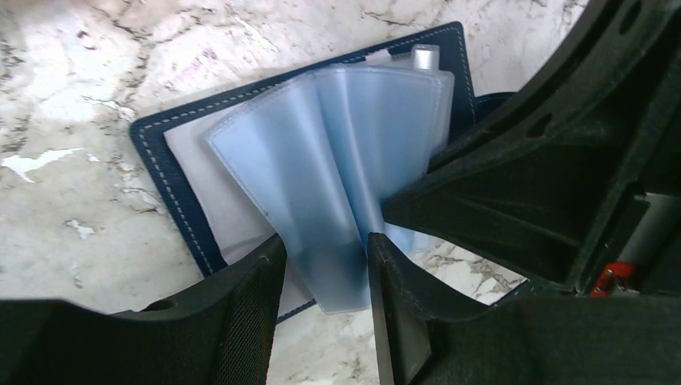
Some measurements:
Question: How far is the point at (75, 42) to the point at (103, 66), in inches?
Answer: 0.4 inches

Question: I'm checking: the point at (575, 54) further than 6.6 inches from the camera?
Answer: no

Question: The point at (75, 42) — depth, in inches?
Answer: 4.4 inches

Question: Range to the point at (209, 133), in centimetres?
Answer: 13.3 centimetres

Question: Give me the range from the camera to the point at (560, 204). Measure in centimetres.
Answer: 12.2 centimetres

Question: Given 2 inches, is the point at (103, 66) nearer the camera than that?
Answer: no

